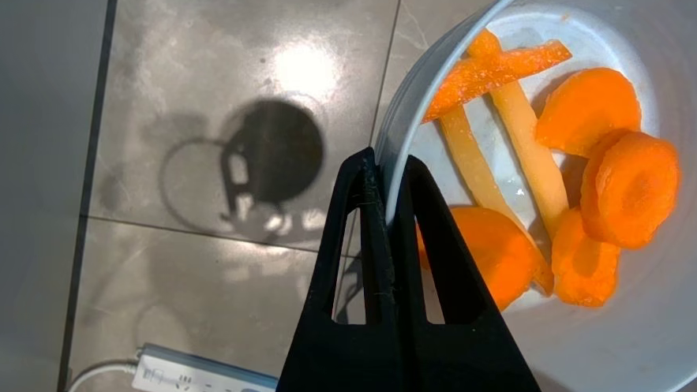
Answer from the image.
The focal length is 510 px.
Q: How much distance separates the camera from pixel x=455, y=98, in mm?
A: About 126 mm from the camera.
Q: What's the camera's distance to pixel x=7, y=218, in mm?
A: Roughly 413 mm.
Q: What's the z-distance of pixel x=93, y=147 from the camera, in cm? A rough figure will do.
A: About 68 cm.
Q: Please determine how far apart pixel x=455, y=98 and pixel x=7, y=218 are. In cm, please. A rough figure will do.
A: Best guess: 42 cm.
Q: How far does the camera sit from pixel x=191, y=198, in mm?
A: Estimated at 716 mm.
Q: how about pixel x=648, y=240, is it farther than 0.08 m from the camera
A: Yes
